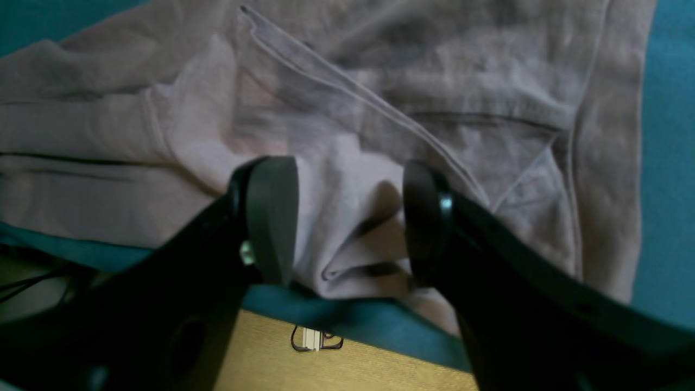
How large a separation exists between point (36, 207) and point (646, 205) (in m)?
0.414

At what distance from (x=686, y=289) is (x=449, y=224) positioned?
12.9 cm

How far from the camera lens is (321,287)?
0.393 feet

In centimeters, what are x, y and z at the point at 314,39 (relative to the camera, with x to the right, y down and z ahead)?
(-1.6, -7.4, 14.2)

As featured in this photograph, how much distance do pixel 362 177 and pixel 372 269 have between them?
0.127 feet

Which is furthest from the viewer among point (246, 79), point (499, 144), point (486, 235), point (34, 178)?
point (34, 178)

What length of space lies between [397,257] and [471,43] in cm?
9.0

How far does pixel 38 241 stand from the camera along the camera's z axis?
0.850ft

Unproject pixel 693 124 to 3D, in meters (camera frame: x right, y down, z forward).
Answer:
(0.140, -0.029, 0.118)

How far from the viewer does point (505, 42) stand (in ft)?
0.371

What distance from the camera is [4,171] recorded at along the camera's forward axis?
0.264 m

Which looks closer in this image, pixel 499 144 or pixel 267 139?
pixel 499 144

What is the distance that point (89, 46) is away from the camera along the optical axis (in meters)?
0.213

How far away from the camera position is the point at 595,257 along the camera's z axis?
0.117 metres

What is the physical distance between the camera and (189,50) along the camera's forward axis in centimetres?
17.0

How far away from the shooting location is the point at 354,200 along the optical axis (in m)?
0.122

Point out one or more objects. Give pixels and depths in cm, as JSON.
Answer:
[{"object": "T-shirt", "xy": [347, 109], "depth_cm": 14.3}]

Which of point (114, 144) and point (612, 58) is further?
point (114, 144)
